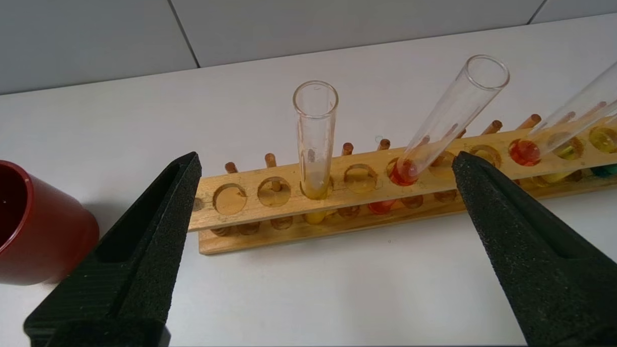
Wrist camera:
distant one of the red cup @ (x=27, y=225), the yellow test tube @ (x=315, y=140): the red cup
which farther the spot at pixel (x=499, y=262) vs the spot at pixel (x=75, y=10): the spot at pixel (x=75, y=10)
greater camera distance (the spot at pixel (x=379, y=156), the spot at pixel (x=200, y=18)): the spot at pixel (x=200, y=18)
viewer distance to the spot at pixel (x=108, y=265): 73 mm
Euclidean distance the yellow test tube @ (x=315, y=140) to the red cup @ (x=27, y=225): 210 mm
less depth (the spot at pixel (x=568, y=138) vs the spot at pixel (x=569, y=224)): the spot at pixel (x=568, y=138)
